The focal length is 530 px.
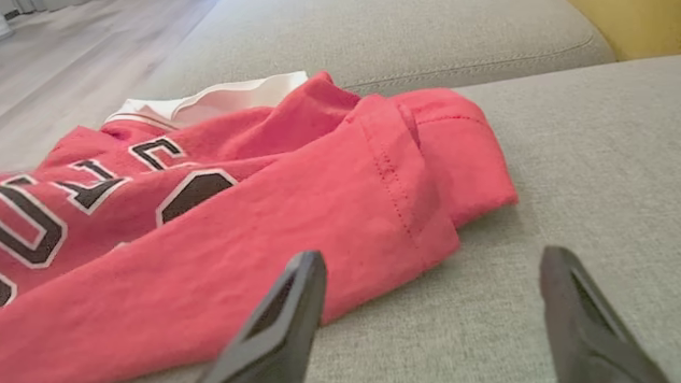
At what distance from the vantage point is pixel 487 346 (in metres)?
0.174

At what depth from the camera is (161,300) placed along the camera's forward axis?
20.4cm

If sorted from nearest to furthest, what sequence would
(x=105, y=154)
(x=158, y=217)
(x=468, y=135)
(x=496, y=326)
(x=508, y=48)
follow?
1. (x=496, y=326)
2. (x=468, y=135)
3. (x=158, y=217)
4. (x=105, y=154)
5. (x=508, y=48)

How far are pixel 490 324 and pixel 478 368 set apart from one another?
0.064ft

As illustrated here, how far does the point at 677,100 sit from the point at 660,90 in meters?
0.022

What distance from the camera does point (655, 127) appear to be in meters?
0.276

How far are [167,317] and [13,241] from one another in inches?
3.60

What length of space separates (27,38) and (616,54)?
3.167 m

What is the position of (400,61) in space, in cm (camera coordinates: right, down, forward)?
(6.4, -13.6, 56.2)

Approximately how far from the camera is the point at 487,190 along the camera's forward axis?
21.1 centimetres

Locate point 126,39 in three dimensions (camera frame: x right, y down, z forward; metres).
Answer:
(-0.916, -0.658, 2.511)

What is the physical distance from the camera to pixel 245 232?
21.8 cm

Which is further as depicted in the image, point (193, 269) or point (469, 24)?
point (469, 24)

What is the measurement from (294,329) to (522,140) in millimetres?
238

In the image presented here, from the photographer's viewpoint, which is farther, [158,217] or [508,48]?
[508,48]

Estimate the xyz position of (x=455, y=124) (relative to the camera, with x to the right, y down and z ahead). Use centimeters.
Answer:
(5.2, -3.0, 23.4)

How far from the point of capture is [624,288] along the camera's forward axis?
0.596 ft

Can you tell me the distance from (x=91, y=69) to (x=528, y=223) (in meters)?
2.264

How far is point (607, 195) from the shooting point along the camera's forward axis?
0.230 metres

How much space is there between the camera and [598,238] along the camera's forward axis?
207mm

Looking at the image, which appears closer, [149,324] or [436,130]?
[149,324]

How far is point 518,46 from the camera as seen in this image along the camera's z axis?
1.807ft

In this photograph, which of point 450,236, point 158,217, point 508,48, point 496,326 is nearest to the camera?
point 496,326
